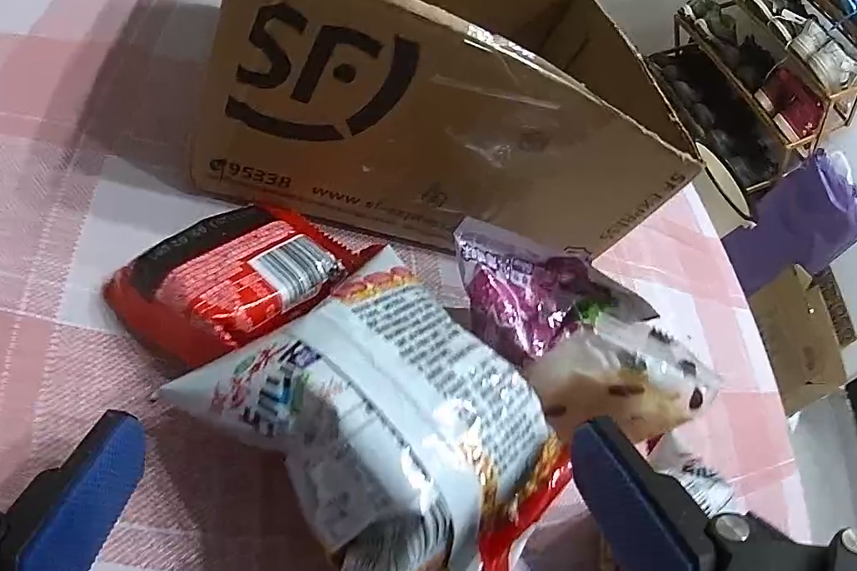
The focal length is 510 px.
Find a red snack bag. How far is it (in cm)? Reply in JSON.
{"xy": [240, 274], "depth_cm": 16.9}
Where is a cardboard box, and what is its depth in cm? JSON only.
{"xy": [406, 74], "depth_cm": 18.2}
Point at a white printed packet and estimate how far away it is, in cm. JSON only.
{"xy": [406, 431], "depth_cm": 10.4}
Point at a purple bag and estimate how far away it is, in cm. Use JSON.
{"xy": [795, 225], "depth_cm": 140.1}
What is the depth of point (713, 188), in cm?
130.0
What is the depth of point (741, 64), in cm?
173.0
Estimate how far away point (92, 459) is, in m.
0.084
